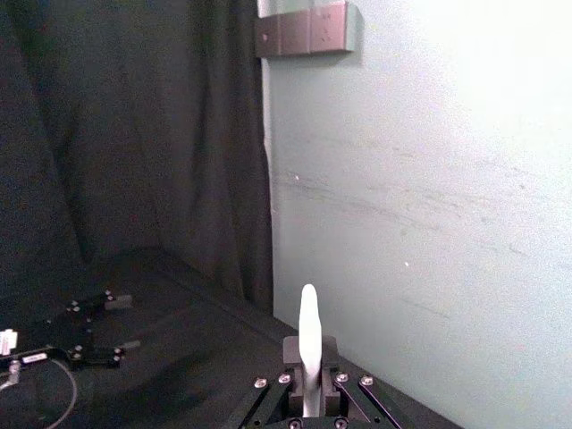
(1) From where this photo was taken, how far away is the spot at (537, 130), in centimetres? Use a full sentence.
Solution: Relative to the camera, the spot at (537, 130) sits at a depth of 53.6 centimetres.
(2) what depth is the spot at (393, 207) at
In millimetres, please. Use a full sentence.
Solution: From the lens, the spot at (393, 207) is about 739 millimetres away.
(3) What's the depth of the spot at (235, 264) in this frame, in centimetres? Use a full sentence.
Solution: From the lens, the spot at (235, 264) is about 99.4 centimetres away.
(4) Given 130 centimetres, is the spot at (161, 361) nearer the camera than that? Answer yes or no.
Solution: Yes
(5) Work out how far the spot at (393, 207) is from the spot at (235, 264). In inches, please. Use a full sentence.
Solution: The distance from the spot at (393, 207) to the spot at (235, 264) is 18.6 inches.
